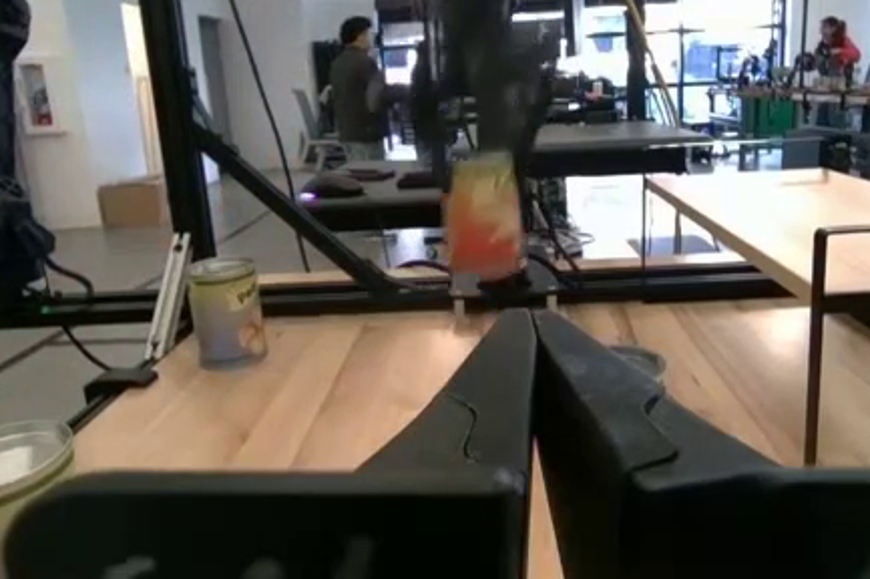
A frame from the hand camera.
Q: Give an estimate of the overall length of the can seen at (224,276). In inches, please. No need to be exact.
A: 4in.
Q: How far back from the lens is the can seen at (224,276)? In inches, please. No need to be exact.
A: 24in.
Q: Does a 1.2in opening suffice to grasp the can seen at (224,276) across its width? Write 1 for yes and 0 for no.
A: 0
